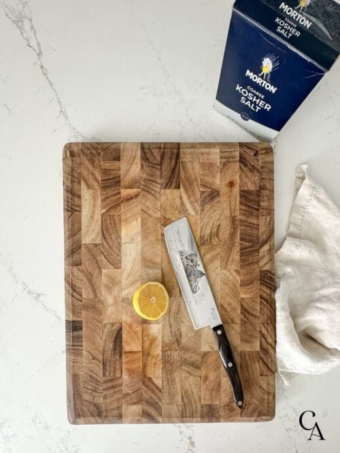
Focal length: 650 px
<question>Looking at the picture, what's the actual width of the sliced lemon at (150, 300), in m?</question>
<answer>About 0.058 m.</answer>
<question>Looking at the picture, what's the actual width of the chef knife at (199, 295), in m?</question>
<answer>About 0.045 m.</answer>
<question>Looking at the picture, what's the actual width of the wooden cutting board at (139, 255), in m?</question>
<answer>About 0.344 m.</answer>
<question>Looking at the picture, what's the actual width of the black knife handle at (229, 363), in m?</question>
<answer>About 0.021 m.</answer>
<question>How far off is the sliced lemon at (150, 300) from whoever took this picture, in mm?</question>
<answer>About 1022 mm.</answer>
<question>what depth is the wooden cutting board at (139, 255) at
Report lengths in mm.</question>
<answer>About 1070 mm.</answer>
